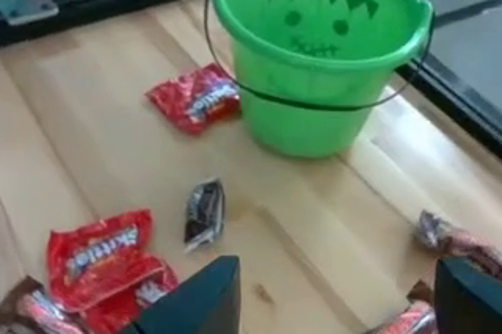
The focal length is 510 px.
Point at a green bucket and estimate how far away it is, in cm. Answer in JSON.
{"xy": [327, 19], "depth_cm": 48.0}
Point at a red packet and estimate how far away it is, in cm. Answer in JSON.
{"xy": [195, 99], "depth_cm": 48.2}
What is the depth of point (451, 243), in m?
0.403
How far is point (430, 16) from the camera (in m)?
0.387
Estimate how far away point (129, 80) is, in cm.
50.3
